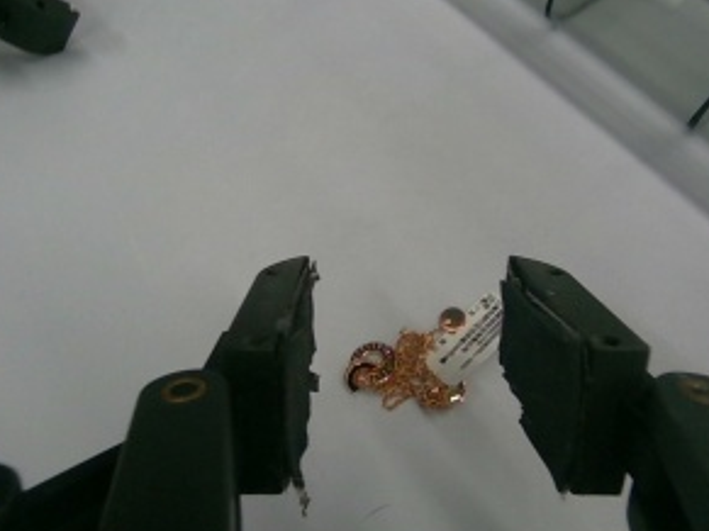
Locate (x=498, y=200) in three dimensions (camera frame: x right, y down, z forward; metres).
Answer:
(0.044, -0.020, 0.161)

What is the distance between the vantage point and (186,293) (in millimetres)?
156

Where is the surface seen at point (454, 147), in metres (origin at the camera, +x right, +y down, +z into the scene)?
(0.032, -0.038, 0.169)

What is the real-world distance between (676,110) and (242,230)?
0.464 feet

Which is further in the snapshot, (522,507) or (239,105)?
(239,105)

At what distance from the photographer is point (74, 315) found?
155mm

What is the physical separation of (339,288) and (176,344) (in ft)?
0.160

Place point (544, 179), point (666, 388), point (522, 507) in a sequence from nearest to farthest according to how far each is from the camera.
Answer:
point (666, 388), point (522, 507), point (544, 179)

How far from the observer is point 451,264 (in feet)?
0.504

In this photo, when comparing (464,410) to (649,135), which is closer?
(464,410)

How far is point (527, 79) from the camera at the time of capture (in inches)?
7.01

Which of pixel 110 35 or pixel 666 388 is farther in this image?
pixel 110 35

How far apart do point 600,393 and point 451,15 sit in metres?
0.162

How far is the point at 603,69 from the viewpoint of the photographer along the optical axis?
17.7 centimetres

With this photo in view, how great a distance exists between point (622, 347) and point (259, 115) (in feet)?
0.468

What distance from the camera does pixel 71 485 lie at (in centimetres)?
6.1

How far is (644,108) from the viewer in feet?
0.559

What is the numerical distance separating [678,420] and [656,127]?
0.449 ft

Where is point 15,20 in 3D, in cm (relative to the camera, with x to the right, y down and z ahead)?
(-11.2, -8.1, 17.7)

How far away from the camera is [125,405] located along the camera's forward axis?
0.144m

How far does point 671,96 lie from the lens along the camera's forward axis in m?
0.166

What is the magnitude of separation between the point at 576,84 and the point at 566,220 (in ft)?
0.172

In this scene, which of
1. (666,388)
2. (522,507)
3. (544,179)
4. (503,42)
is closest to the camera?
(666,388)
